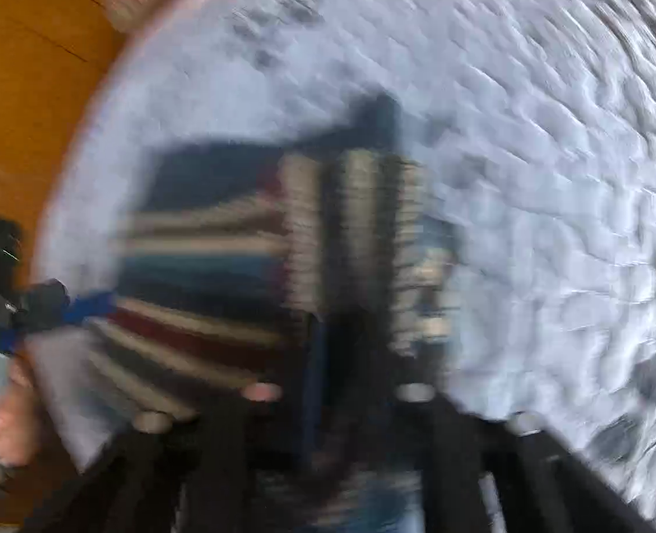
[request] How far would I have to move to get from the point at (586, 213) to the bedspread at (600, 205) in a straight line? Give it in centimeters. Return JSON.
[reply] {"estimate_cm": 1}
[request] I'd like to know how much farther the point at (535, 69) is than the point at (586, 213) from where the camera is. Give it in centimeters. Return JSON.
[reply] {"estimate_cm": 3}
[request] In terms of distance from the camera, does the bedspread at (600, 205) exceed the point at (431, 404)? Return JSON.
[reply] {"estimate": true}
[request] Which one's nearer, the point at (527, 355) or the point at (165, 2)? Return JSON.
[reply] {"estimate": "point at (527, 355)"}
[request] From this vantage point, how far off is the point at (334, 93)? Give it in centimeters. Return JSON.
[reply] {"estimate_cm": 24}
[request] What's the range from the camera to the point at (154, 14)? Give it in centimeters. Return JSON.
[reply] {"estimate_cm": 68}
